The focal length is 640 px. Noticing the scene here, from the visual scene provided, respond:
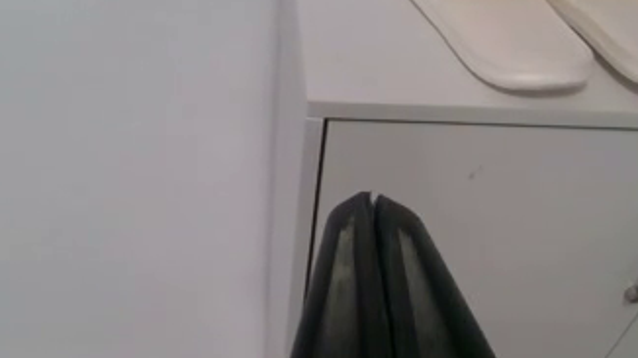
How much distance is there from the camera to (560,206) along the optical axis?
30.3 centimetres

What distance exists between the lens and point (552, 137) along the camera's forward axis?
0.276m

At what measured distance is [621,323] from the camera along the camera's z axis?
0.373 m

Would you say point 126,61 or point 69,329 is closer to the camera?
point 126,61

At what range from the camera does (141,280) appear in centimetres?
62.4

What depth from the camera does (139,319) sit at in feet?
2.180

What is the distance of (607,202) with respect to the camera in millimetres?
306

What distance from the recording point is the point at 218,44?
1.571 ft

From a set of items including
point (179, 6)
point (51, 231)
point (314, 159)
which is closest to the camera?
point (314, 159)

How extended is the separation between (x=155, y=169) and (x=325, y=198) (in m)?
0.297

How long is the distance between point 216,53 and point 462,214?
0.259 meters

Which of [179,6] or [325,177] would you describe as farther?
[179,6]

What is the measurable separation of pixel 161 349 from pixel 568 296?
489mm

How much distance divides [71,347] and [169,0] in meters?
0.417

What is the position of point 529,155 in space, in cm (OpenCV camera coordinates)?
(9.2, -1.0, 28.1)

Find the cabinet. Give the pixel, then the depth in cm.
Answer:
[482, 257], 32.1 cm

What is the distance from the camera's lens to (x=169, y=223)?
580 mm

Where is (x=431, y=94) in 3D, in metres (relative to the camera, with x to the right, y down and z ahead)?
(0.045, -0.034, 0.260)
